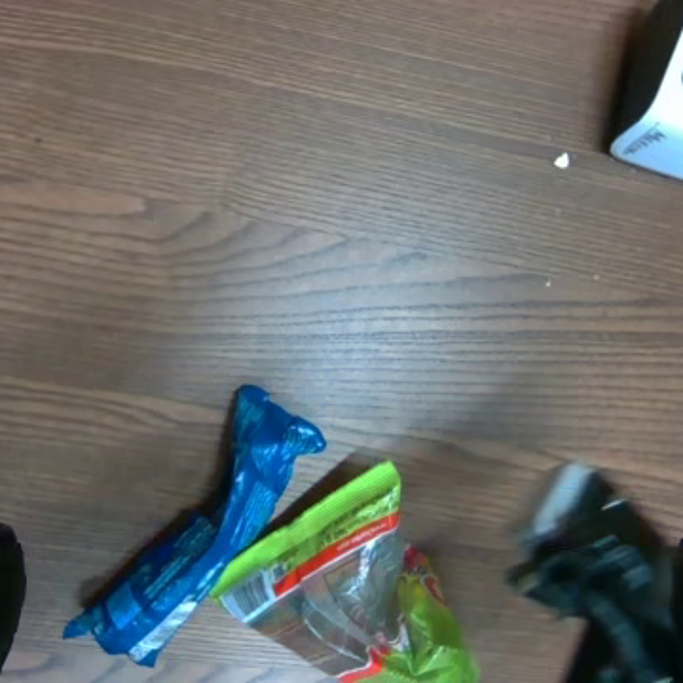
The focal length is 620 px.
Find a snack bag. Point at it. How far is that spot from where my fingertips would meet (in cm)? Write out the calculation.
Where the fingertips would meet: at (335, 561), depth ~ 9.5 cm
Snack bag: at (329, 587), depth ~ 34.4 cm
Forward = object depth - fingertip depth = 34.4 - 9.5 = 24.9 cm
Right of the fingertips ~ -0.6 cm
Down from the fingertips ~ 10.3 cm
Total distance = sqrt(forward**2 + right**2 + down**2) = sqrt(24.9**2 + (-0.6)**2 + 10.3**2) = 27.0 cm
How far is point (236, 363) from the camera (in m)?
0.393
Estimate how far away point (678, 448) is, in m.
0.447
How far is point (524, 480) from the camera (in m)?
0.426
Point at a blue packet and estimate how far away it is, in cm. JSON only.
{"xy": [139, 615], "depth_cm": 34.1}
